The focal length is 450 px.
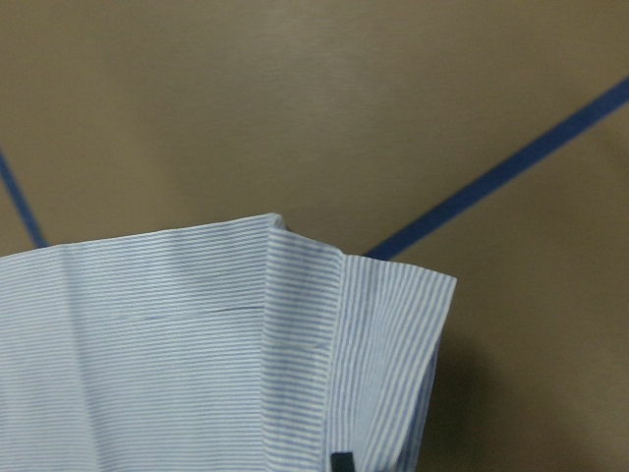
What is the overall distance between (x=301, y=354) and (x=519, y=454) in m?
0.114

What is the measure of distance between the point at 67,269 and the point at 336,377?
184 millimetres

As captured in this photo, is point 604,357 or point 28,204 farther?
point 28,204

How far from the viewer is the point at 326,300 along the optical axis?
225 millimetres

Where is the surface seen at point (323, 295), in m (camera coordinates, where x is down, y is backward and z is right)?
(0.030, -0.226, 0.004)

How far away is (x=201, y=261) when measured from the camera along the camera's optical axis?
0.257 metres

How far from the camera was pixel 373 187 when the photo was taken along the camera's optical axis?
23.9cm

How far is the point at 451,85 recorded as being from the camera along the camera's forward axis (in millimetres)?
231

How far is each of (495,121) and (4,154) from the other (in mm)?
304

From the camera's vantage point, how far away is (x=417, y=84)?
0.235m

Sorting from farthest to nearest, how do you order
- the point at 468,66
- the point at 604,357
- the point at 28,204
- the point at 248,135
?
the point at 28,204 > the point at 248,135 > the point at 468,66 > the point at 604,357

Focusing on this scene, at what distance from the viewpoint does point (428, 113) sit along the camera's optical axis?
23.3 centimetres

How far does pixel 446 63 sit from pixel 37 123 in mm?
255

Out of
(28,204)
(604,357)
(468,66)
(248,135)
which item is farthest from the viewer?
(28,204)

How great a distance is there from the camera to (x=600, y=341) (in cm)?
21.0

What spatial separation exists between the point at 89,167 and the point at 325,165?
15.0 centimetres

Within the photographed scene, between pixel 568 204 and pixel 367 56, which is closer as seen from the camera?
pixel 568 204

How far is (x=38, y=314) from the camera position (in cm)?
28.6

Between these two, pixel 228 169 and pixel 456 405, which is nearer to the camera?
pixel 456 405

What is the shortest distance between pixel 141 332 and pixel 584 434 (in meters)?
0.237

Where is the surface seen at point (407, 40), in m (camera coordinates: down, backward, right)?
(-0.101, -0.237, 0.048)

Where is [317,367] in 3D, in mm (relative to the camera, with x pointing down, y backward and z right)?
(65, -222, 1)

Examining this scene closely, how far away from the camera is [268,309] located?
0.230 m
